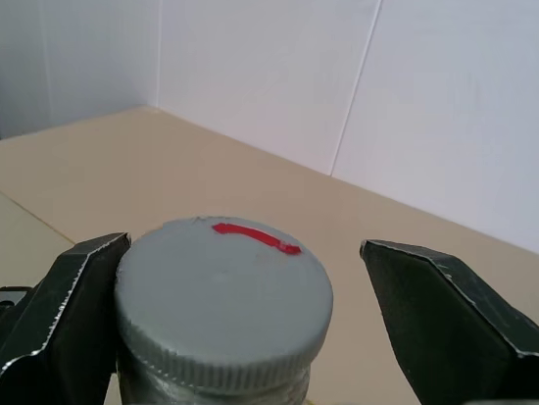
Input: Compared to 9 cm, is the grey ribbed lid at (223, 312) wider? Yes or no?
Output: no
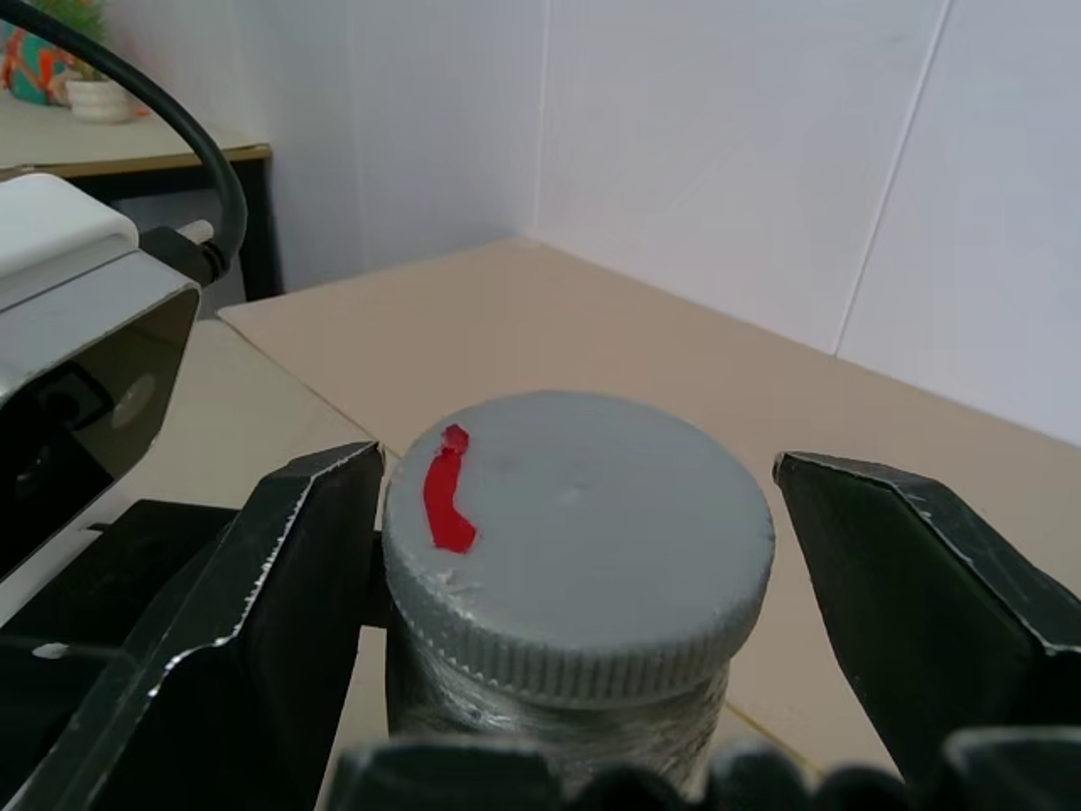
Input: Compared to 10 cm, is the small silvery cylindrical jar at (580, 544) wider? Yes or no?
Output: no
